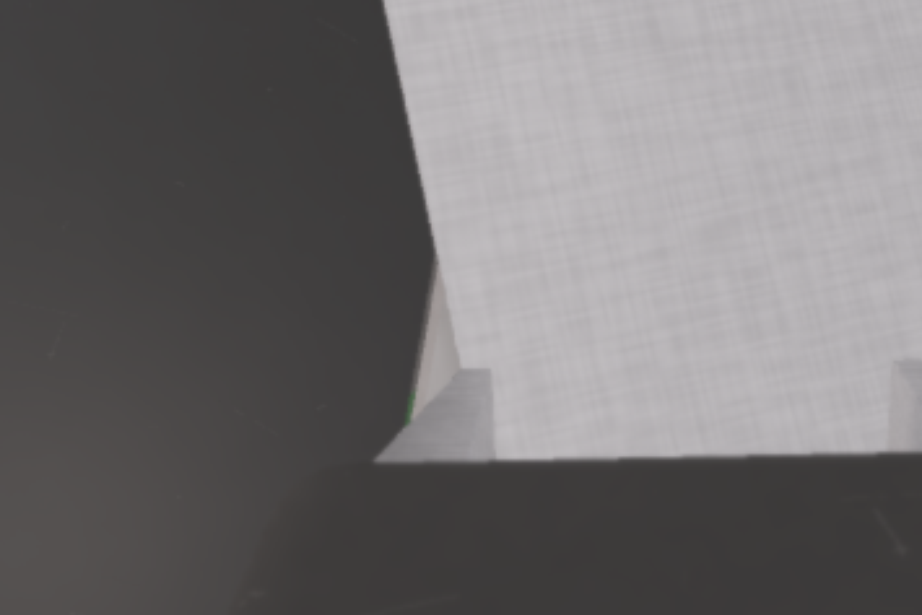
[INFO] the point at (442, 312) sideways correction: Left 4 cm.
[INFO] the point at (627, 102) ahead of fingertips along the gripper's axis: 13 cm.
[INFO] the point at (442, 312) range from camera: 25 cm.
